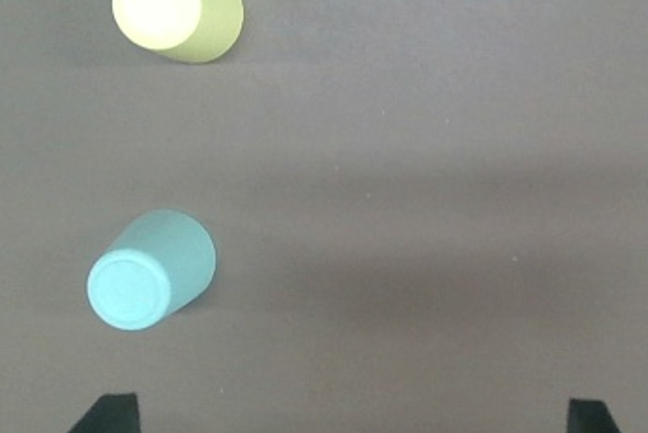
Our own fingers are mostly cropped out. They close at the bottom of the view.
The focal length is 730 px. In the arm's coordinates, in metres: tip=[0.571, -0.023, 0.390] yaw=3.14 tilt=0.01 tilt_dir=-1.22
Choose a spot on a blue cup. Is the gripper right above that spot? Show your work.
Blue cup: at (162, 261)
Where the gripper would land: (392, 175)
Error right in the picture ≈ -0.154 m
Error up in the picture ≈ -0.045 m
Picture right, in the arm's axes = (cos(yaw), sin(yaw)) = (cos(3.14), sin(3.14)) = (-1.000, 0.002)
Picture up, in the arm's axes = (-sin(yaw), cos(yaw)) = (-0.002, -1.000)
Move = error right × picture right + error up × picture up = -0.154 × (-1.000, 0.002) + (-0.045) × (-0.002, -1.000) = (0.154, 0.045) m
Goal = tip + move = (0.571, -0.023) + (0.154, 0.045) = (0.725, 0.022) m
Length of the move = √(0.154² + 0.045²) = 0.160 m
Lined up (within 0.02 m)? 0.160 ≥ 0.02, so no
